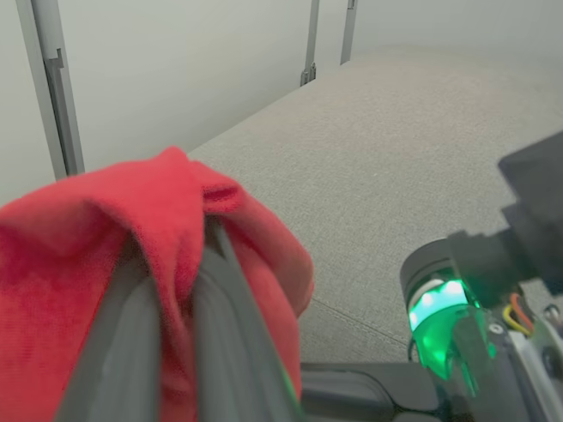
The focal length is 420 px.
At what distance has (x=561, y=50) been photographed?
1.214m

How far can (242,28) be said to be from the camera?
112.0 centimetres

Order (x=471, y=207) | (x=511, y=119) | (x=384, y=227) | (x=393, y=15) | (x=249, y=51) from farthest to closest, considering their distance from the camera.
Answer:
(x=393, y=15) > (x=249, y=51) > (x=511, y=119) > (x=471, y=207) > (x=384, y=227)

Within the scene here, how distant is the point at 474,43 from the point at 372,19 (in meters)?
0.305

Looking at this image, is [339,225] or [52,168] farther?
[52,168]

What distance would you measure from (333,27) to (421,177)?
1.053 metres

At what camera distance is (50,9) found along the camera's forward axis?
0.599 metres

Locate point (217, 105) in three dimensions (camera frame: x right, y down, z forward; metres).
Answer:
(-0.173, -0.293, 1.143)

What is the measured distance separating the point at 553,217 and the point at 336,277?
38.1 cm

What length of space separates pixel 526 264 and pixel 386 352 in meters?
0.350

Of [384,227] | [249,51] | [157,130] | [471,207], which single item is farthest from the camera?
[249,51]

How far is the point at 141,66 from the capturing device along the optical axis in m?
0.832

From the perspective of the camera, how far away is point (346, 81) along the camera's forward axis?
942 mm

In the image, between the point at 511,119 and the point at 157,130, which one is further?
the point at 157,130

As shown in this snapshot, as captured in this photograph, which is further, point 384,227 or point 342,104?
point 342,104

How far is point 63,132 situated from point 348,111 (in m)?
0.525

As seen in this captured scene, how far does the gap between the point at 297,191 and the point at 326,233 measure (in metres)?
0.082

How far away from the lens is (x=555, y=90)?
95.8cm

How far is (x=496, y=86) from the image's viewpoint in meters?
0.912

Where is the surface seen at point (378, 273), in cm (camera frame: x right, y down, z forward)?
(9.4, 6.1, 45.9)

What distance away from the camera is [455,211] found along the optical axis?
1.772 feet

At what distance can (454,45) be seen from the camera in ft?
4.357

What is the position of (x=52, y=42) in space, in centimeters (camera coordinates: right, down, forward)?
(-38.2, -28.6, 62.6)
